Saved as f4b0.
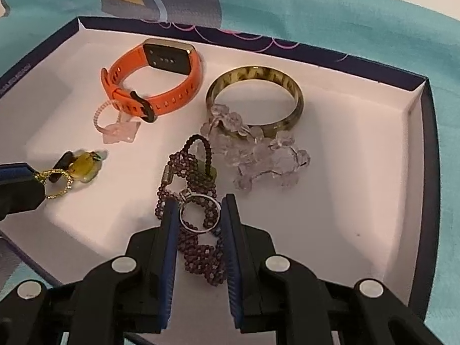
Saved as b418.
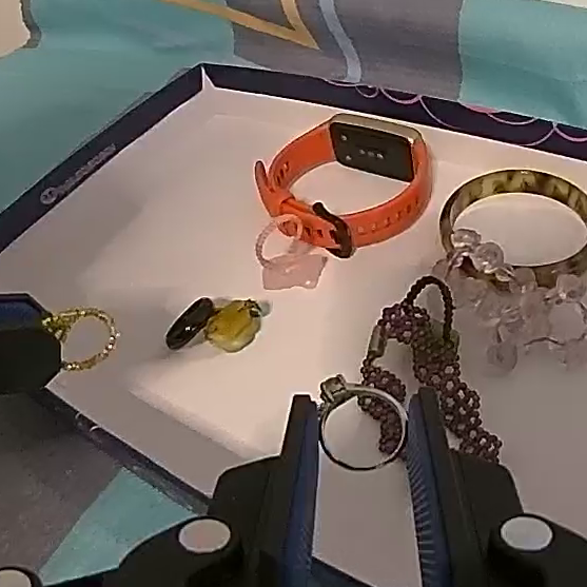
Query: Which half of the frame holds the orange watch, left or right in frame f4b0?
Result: Left
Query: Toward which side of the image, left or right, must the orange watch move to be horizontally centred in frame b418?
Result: Left
